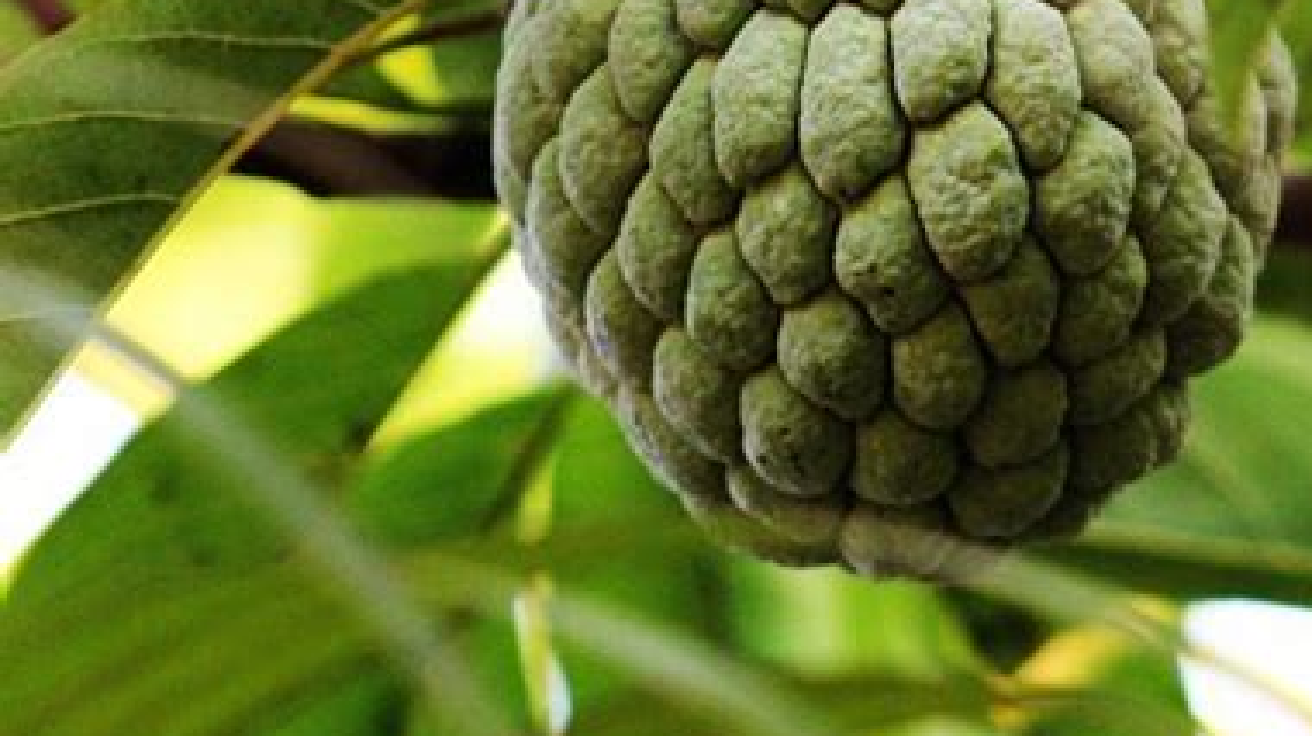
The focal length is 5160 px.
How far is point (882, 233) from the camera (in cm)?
50.3
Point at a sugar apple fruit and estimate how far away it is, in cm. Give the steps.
Pixel: (889, 181)
Edge pixels: (502, 70), (1248, 291)
Size in the image = sqrt((1248 - 502)^2 + (291 - 70)^2) = 778 px
Physical size ≈ 7.8 cm
Distance = focal length * physical size / size in the image = 5160 * 7.8 / 778 = 51.7 cm
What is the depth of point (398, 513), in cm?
67.8
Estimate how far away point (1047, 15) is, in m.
0.511
